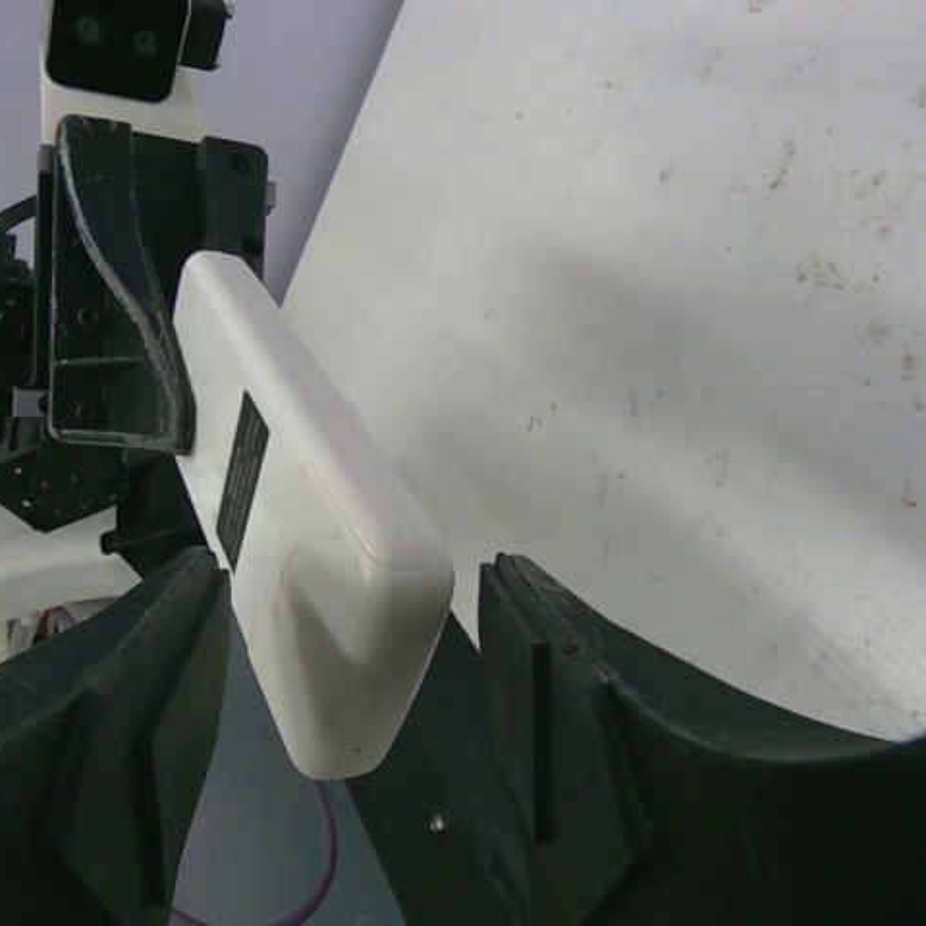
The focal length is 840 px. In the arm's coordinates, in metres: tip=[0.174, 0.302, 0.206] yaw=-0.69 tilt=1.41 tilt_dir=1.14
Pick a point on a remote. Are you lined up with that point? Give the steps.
Remote: at (301, 502)
Spot straight below the gripper: (353, 564)
Gap right in the picture: about 0.000 m
Gap up in the picture: about 0.010 m
Picture right, in the arm's axes = (cos(yaw), sin(yaw)) = (cos(-0.69), sin(-0.69)) = (0.771, -0.637)
Picture up, in the arm's axes = (-sin(yaw), cos(yaw)) = (0.637, 0.771)
Move = gap right * picture right + gap up * picture up = 0.000 * (0.771, -0.637) + 0.010 * (0.637, 0.771) = (0.006, 0.008) m
Goal = tip + move = (0.174, 0.302) + (0.006, 0.008) = (0.180, 0.310) m
Distance to move = sqrt(0.006^2 + 0.008^2) = 0.010 m
Lined up (within 0.02 m)? 0.010 < 0.02, so yes
